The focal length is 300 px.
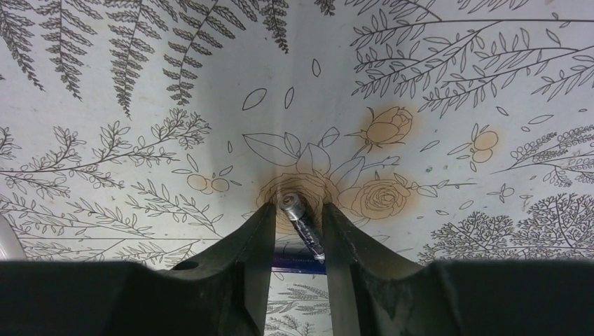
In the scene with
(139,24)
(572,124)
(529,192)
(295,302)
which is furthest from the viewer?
(295,302)

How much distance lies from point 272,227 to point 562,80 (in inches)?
5.05

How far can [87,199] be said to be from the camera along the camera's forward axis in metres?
0.14

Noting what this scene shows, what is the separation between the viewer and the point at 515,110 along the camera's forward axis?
4.83 inches

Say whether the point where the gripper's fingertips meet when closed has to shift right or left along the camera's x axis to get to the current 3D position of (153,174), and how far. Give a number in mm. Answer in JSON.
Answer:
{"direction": "left", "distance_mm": 65}

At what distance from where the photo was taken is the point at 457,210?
0.509 feet

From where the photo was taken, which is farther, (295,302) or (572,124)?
(295,302)

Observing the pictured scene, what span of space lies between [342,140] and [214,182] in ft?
0.20

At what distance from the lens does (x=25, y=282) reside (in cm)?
3.2

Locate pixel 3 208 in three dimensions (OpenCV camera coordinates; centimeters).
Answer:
(-14.3, 1.8, 14.5)

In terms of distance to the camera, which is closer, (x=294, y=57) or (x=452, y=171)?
(x=294, y=57)

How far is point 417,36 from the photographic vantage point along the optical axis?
0.10 metres

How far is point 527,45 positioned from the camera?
0.11m

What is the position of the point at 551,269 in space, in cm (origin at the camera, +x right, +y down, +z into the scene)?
(2.7, 1.1, 3.2)

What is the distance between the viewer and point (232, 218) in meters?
0.15

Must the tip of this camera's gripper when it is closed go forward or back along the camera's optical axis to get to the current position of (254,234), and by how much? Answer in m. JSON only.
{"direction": "back", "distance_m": 0.049}

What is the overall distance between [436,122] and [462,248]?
0.09m

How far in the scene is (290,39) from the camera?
104mm

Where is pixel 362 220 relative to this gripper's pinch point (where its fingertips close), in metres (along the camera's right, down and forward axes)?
(0.033, 0.007, 0.008)

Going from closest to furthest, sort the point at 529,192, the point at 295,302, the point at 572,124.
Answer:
the point at 572,124 → the point at 529,192 → the point at 295,302

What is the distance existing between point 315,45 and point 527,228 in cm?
15.4

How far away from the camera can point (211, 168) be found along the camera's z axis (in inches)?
5.32

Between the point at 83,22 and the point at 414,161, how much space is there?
136mm

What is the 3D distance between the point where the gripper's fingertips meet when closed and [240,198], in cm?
2.8

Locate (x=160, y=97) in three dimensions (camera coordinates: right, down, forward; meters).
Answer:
(-0.053, -0.028, 0.115)
